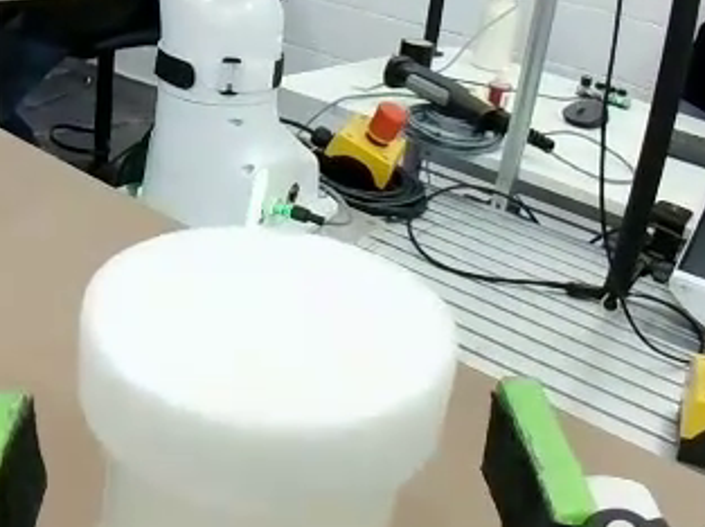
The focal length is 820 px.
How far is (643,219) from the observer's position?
2.188ft

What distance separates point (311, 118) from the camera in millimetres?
1084

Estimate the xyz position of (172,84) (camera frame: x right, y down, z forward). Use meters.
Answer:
(-0.156, -0.156, 0.687)

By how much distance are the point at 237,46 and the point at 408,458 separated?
0.61 m

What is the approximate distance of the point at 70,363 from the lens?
0.36 metres

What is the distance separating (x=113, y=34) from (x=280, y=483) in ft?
7.49

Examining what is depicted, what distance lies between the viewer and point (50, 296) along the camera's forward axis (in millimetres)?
408

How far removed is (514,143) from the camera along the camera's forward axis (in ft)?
3.10

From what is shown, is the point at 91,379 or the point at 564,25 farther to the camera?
the point at 564,25

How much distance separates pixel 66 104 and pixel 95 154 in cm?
51.3

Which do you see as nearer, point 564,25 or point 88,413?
point 88,413

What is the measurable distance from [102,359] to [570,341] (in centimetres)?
66.6

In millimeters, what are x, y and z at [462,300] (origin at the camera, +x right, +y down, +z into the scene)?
(104, 36, 762)

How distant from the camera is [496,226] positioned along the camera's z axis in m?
0.93

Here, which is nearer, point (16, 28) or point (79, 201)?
point (79, 201)

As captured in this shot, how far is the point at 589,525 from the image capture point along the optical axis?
103 millimetres

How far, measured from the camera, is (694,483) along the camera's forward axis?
348 mm
